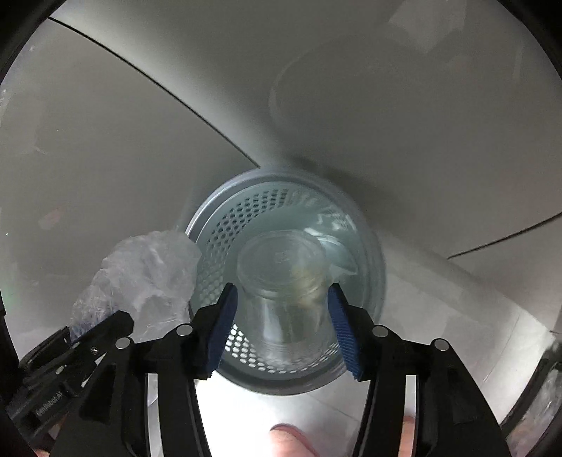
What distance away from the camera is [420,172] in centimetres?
17.2

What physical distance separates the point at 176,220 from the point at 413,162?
294 mm

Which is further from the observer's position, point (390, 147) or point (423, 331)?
point (423, 331)

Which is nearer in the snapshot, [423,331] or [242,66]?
[242,66]

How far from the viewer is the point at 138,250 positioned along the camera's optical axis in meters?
0.127

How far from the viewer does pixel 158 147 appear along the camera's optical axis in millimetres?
200

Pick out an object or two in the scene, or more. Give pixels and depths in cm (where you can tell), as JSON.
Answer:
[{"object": "grey panel", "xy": [123, 158], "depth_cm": 17.0}, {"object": "clear plastic cup", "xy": [281, 274]}]

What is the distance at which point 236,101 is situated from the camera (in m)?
0.204

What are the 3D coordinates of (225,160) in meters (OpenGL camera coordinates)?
(-0.082, 0.116, -0.294)

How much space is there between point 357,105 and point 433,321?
0.357 metres

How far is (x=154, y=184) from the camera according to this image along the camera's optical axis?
0.720 ft

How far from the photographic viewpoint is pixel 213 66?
148 millimetres

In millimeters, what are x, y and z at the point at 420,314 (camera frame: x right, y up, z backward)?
(240, -129, -303)

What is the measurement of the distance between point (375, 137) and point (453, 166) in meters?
0.076

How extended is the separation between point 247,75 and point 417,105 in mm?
142

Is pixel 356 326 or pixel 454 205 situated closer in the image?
pixel 356 326

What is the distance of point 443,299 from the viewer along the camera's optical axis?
0.290m

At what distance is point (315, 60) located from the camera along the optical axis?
0.106 m
